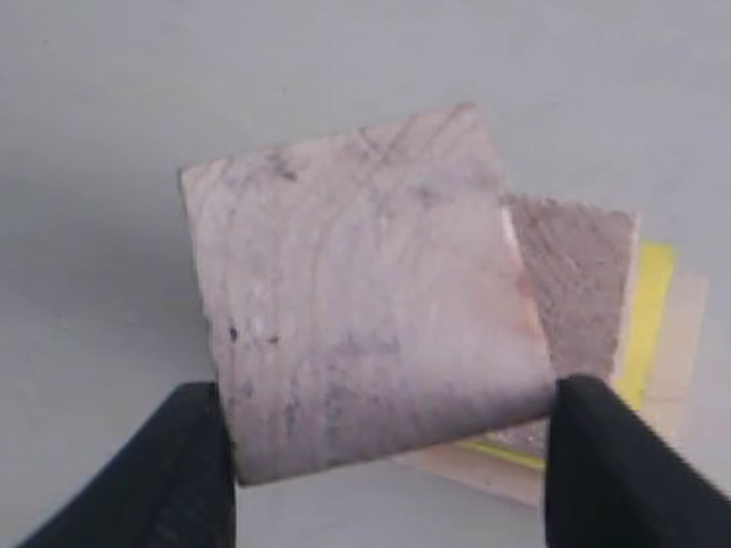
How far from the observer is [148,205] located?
0.44 m

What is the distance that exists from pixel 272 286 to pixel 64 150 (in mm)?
371

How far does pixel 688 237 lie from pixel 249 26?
8.65 inches

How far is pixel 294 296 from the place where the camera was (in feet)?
0.39

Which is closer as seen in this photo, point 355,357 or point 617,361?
point 355,357

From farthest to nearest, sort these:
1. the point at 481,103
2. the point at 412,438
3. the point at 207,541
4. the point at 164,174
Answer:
the point at 164,174
the point at 481,103
the point at 412,438
the point at 207,541

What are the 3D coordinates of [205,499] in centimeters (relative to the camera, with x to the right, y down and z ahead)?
(-1.7, 2.3, 10.5)

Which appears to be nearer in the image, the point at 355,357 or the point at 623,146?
the point at 355,357

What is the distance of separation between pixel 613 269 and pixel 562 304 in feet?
0.04

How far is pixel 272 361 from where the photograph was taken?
118mm

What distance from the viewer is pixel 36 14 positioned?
0.48m

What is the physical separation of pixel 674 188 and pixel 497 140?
7.4 centimetres

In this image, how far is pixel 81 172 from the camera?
1.496 feet

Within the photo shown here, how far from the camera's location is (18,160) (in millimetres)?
466

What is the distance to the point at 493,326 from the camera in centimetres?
11.6

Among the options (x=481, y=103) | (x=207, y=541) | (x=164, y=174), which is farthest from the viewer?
(x=164, y=174)

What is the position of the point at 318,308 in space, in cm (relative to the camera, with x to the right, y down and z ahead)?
(-0.6, 0.4, 11.8)

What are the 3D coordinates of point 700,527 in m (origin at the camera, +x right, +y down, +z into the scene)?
(0.028, 0.021, 0.082)

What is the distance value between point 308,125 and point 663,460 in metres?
0.35

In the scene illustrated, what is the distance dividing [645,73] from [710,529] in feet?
1.12

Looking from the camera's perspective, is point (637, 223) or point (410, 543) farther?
point (410, 543)

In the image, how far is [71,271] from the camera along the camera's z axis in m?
0.45

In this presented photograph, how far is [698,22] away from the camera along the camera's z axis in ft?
1.29
